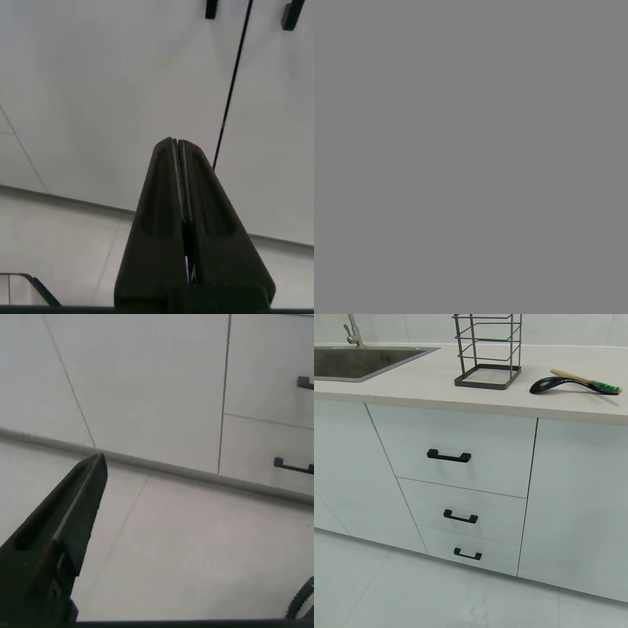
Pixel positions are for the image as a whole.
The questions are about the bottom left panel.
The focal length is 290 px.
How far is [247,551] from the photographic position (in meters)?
0.75

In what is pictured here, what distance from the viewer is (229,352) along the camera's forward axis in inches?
20.90

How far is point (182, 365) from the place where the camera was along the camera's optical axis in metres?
0.59

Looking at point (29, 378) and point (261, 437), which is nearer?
point (261, 437)

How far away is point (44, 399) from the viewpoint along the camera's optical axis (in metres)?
0.84

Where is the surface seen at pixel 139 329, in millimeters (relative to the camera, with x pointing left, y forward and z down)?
(32, 571, -276)

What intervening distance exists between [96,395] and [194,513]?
0.42 metres

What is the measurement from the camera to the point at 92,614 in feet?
2.31

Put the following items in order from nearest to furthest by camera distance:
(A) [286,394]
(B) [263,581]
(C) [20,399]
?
(A) [286,394] → (B) [263,581] → (C) [20,399]

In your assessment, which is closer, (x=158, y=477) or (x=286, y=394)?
(x=286, y=394)

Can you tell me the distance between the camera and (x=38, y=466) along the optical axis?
1.04 m

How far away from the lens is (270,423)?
61.0 cm

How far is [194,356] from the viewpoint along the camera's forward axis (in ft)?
1.85

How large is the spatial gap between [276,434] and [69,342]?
1.654 ft

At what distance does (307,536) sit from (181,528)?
1.169 ft

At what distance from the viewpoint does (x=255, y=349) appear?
50.8cm

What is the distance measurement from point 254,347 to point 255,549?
51.2 cm

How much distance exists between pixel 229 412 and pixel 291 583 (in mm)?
459

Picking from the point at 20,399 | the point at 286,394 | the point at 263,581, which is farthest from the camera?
the point at 20,399

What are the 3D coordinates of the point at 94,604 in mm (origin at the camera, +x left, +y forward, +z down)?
(151, 717, 326)

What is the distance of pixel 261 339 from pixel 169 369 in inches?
7.78

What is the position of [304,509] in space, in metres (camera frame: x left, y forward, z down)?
(-0.441, 0.812, 0.117)
